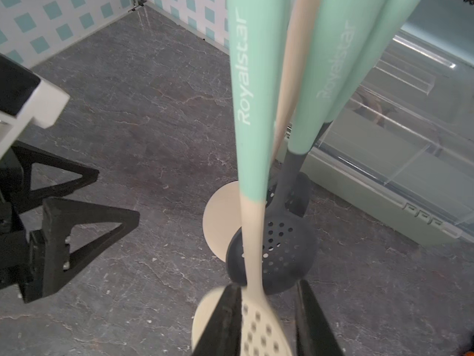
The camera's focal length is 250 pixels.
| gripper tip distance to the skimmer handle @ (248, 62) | 8 centimetres |
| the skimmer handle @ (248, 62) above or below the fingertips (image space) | above |
